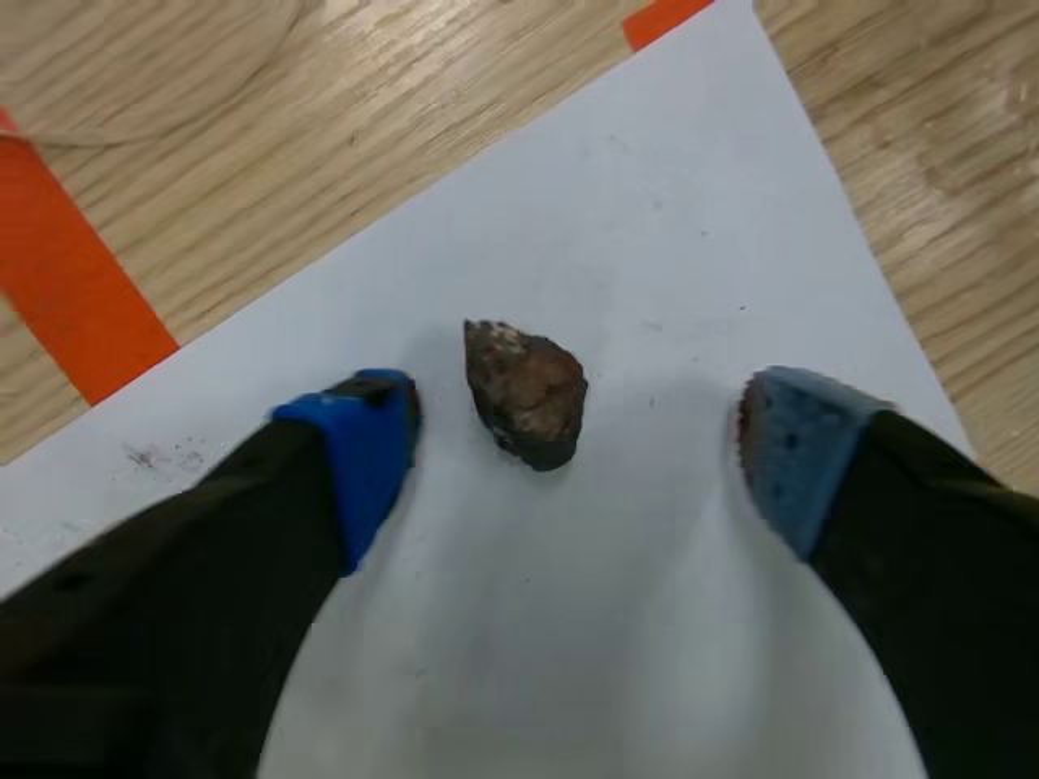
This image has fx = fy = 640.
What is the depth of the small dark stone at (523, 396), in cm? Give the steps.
Physical size ≈ 1.8 cm
Edges: (474, 396), (585, 396)
Size in the image = 585 − 474 = 111 px
Distance = focal length × physical size / size in the image = 640 × 1.8 / 111 = 10.4 cm
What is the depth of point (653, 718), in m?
0.132
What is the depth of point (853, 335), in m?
0.122
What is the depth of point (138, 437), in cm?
11.5
